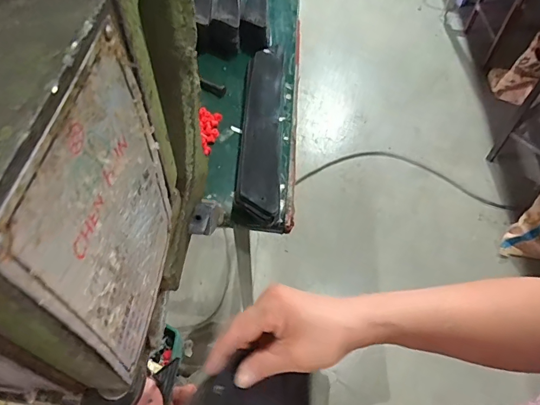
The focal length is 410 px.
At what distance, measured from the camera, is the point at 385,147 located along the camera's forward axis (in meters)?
1.794

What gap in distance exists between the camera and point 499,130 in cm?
180.7

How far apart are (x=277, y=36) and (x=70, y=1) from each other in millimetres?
875

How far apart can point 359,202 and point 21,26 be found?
1.613m

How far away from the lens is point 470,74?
208.8 centimetres

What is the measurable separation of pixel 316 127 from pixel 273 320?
5.211 feet

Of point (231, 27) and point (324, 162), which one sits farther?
point (324, 162)

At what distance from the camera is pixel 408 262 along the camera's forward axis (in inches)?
60.18

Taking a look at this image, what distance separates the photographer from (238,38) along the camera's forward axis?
851mm

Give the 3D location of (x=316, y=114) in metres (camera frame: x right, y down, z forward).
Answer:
(0.209, -0.401, 1.875)

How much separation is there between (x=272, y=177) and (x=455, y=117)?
152.6cm

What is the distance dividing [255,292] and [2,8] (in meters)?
1.357

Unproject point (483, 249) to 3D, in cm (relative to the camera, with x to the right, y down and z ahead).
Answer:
(78.0, 17.3, 152.8)

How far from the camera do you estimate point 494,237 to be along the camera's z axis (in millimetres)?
1549

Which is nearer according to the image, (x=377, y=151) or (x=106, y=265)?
(x=106, y=265)

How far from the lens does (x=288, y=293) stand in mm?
341

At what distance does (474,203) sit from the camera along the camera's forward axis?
163.9 cm

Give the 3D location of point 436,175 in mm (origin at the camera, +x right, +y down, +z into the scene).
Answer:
(686, -113, 1722)

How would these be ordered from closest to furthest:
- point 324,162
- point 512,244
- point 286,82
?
1. point 286,82
2. point 512,244
3. point 324,162

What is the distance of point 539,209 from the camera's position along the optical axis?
1.434m

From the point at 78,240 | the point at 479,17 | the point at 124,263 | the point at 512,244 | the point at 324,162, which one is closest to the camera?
the point at 78,240

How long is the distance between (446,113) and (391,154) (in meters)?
0.385

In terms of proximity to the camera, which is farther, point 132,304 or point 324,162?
point 324,162
